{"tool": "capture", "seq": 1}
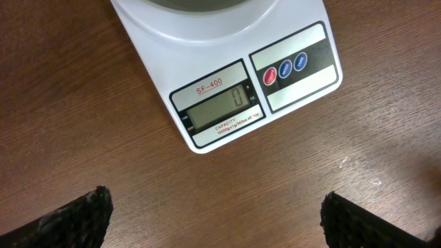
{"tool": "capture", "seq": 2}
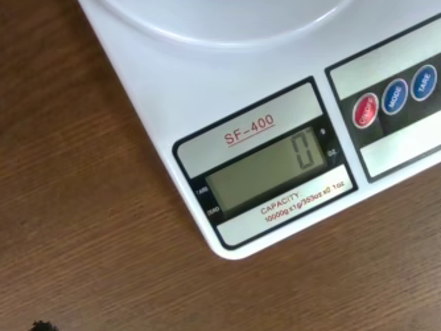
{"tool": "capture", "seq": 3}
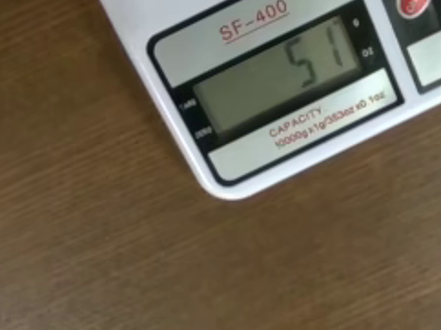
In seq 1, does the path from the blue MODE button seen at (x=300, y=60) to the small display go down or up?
down
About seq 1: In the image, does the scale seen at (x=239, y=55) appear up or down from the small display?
up
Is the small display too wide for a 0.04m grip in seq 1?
Nope.
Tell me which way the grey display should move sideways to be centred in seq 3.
left
